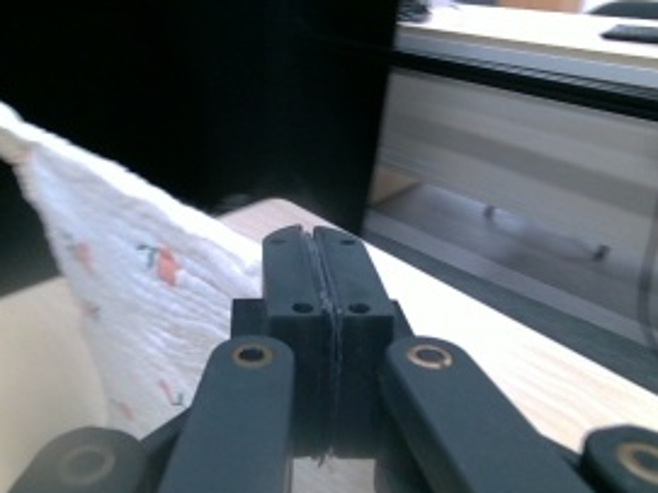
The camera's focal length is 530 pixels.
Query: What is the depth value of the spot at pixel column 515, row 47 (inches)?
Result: 49.1 inches
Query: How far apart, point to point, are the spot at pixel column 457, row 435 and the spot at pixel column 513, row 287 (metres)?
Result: 1.793 metres
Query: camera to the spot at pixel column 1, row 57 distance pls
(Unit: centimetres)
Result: 76.3 centimetres
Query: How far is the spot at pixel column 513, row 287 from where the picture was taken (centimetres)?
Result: 175.7 centimetres
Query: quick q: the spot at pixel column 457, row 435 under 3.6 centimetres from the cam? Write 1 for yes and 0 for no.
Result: 0
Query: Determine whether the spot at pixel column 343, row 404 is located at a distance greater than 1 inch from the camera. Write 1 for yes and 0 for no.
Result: 1
